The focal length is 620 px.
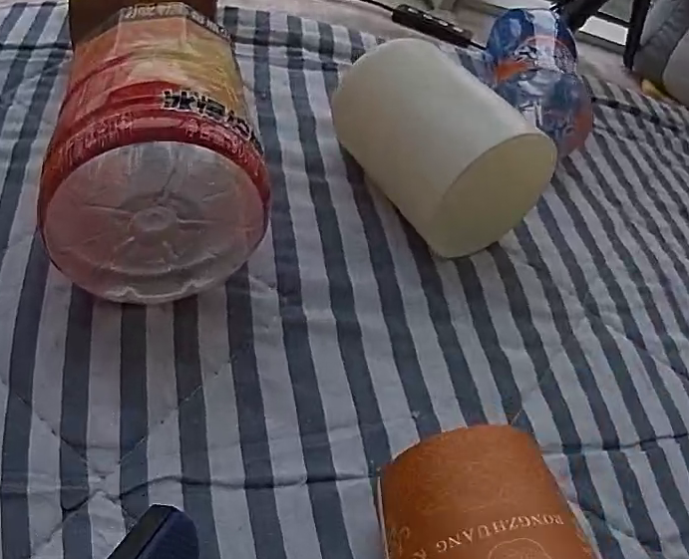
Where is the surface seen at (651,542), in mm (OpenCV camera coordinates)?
(123, 107, 211)

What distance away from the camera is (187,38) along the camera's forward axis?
22.7 cm

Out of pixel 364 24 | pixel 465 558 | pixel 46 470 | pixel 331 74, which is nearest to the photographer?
pixel 465 558

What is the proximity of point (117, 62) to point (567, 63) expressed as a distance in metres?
0.267

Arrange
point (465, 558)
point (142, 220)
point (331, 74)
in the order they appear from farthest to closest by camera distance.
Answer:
point (331, 74) > point (142, 220) > point (465, 558)

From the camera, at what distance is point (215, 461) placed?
0.203 meters

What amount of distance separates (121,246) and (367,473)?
12.0 centimetres

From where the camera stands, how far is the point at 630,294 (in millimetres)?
301

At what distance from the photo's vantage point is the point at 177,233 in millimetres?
217

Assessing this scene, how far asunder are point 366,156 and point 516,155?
76 mm

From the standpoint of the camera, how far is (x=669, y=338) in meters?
0.287

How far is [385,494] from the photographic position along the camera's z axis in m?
0.178

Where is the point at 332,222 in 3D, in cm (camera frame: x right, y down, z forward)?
(-0.6, -2.7, 29.5)

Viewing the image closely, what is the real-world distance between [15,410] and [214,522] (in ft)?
0.267

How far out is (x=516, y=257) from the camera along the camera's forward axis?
30.4cm

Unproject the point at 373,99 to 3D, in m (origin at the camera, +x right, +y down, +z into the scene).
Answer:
(0.011, -0.083, 0.274)

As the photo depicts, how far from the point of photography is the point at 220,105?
0.679 feet

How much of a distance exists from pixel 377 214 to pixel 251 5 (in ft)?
0.788

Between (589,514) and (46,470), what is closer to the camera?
(46,470)

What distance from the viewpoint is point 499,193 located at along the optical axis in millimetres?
267

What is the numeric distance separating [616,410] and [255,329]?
0.530 feet

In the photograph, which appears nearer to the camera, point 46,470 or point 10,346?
point 46,470
